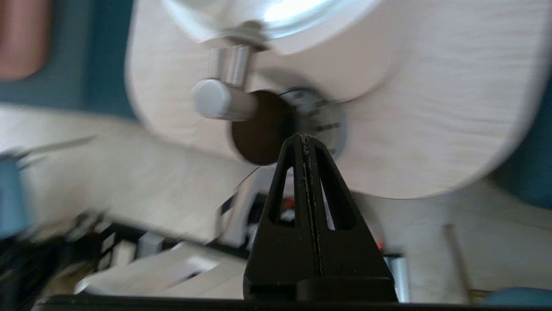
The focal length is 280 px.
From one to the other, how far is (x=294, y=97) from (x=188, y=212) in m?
1.156

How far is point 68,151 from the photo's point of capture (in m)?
1.726

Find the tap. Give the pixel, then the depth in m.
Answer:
(220, 97), 0.171 m

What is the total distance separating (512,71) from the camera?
0.321 m

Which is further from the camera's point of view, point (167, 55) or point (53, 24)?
point (53, 24)

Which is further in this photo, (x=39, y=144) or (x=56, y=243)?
(x=39, y=144)

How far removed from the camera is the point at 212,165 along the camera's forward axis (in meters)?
1.305

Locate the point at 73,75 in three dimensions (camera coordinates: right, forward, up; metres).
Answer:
(-0.752, 1.010, 0.301)

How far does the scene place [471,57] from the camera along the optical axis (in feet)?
1.105

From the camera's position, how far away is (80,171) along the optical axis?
5.535 ft

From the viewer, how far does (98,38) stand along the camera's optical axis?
101.6cm

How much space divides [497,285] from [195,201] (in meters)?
1.234

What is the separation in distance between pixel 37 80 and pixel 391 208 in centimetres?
131.8

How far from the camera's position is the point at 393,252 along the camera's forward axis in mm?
1040

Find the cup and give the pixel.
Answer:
[261,127]

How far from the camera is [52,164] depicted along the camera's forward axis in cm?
179.9

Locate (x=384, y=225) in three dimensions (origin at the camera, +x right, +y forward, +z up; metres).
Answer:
(0.405, 1.051, -0.258)

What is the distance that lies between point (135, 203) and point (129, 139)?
34.9 cm

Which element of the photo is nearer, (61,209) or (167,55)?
(167,55)
